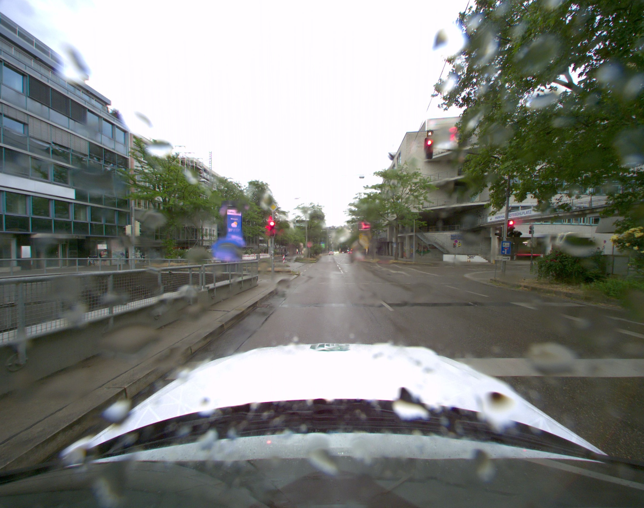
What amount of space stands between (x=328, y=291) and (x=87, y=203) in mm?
27528

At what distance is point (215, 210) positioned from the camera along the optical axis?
1394 inches

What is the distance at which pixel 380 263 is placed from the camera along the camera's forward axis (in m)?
34.6

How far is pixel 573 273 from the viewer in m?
9.61

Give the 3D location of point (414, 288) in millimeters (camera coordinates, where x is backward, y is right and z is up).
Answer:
(-10527, 3824, -1533)

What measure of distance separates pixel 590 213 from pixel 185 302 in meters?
25.8

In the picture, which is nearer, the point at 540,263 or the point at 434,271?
the point at 540,263

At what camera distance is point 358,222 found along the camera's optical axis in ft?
135

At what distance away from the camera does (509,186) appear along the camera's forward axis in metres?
14.1

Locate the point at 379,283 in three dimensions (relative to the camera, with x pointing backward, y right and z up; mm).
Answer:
(-12493, 2748, -1563)

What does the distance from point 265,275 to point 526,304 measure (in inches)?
530

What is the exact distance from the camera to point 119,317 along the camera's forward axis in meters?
3.69

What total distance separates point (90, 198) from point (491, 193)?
34.6 meters

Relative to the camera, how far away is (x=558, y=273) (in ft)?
32.7

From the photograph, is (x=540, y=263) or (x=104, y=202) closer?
(x=540, y=263)

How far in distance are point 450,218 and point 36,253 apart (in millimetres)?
60751

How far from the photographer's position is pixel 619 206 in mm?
13750

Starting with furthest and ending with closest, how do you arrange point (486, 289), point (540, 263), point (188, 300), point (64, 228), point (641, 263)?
point (64, 228) > point (540, 263) > point (486, 289) > point (641, 263) > point (188, 300)

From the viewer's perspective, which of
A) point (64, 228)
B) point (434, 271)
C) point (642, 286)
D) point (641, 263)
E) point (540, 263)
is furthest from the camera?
point (64, 228)

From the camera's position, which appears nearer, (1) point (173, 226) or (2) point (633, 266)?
(2) point (633, 266)

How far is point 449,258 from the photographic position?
1459 inches

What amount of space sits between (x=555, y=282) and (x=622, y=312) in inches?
187

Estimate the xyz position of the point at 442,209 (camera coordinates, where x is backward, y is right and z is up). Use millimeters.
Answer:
(-40842, 19640, 7249)
